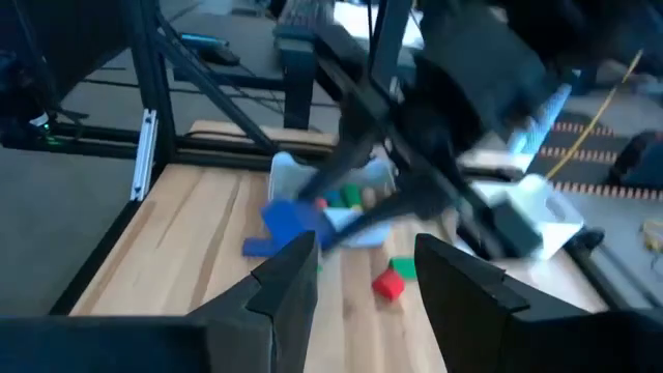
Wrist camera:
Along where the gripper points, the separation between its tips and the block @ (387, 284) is 28.6 cm.
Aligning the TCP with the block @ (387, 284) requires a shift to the right.
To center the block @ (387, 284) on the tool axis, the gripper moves 6.0 cm to the right and 22.6 cm down.
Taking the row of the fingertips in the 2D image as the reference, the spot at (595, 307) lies below it.
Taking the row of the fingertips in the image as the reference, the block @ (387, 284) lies below it.
